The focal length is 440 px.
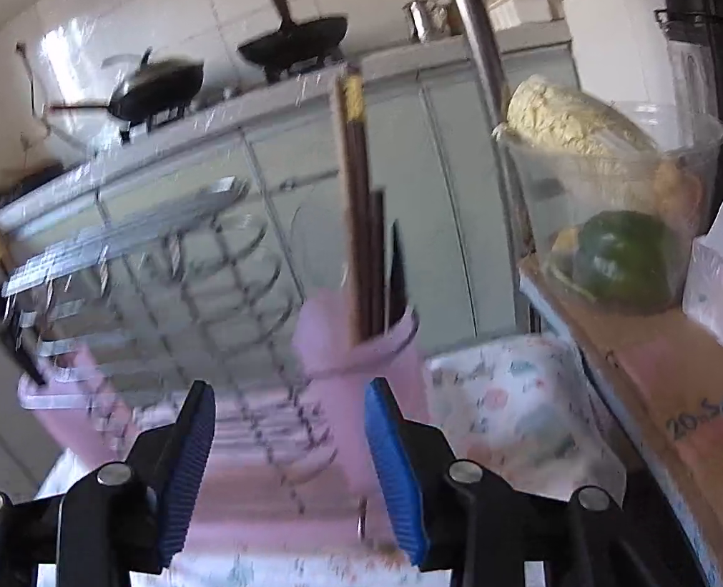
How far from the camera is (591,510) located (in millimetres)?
69

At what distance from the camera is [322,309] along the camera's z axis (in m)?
0.22

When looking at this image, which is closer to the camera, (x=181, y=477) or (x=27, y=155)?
(x=181, y=477)

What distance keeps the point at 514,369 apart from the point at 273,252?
2.366 ft

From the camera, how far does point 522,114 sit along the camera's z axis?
0.40 meters

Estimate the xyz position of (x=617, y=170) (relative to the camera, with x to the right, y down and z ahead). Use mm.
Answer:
(246, -111, 355)

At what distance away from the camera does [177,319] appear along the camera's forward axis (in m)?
1.07

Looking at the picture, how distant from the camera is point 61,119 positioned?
125.8cm

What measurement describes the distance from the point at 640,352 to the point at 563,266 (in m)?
0.13

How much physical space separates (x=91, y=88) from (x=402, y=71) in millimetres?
1148

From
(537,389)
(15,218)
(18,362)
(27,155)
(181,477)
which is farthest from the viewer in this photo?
(27,155)

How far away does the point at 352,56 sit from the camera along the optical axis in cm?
128.1

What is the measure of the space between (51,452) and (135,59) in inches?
51.03

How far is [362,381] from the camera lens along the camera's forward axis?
0.20 meters

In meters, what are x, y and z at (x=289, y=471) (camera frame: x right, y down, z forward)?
(-0.051, 0.135, 0.311)

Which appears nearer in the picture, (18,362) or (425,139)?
(18,362)

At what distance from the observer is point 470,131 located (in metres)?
0.89

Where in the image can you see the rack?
[167,282]
